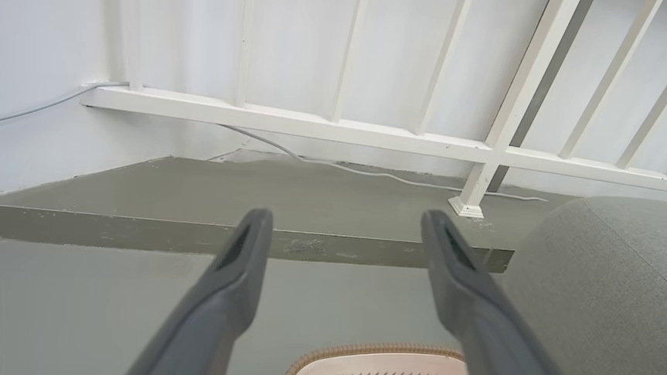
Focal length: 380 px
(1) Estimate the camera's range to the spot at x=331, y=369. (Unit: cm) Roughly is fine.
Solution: 45 centimeters
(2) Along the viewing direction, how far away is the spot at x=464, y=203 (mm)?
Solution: 930 millimeters
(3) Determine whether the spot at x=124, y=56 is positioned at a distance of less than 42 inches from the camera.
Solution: yes
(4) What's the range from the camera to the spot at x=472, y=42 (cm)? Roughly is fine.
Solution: 97 centimeters
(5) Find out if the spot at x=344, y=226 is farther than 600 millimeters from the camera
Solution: yes
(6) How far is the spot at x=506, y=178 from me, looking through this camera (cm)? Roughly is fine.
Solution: 112 centimeters
